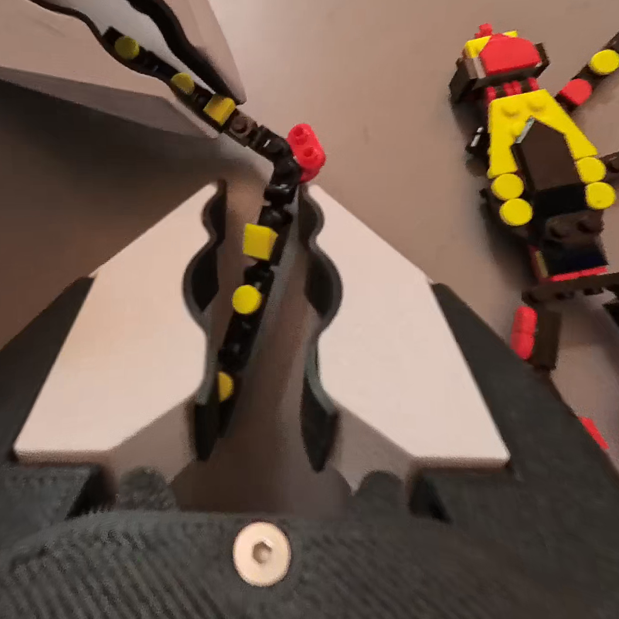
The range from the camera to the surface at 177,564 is 2.1 in.
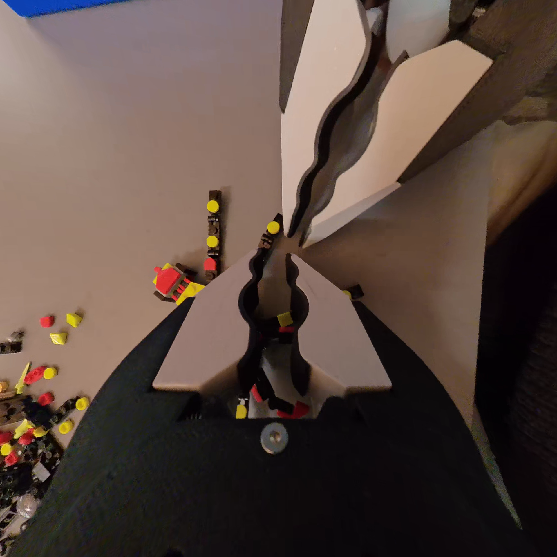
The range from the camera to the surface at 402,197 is 6.3 in.
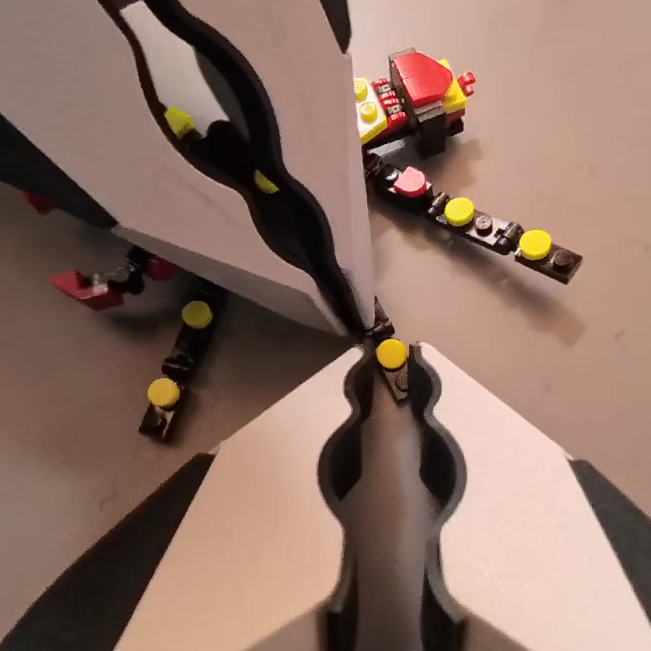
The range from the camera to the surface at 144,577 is 2.9 in.
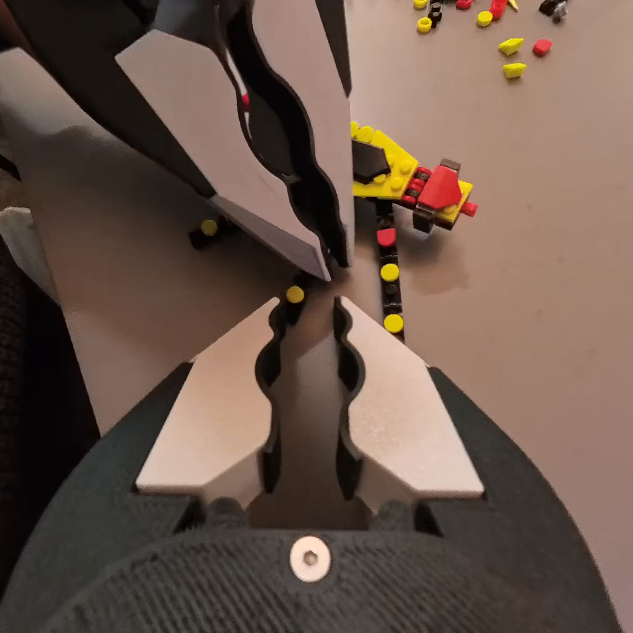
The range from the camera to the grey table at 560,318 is 6.0 in.
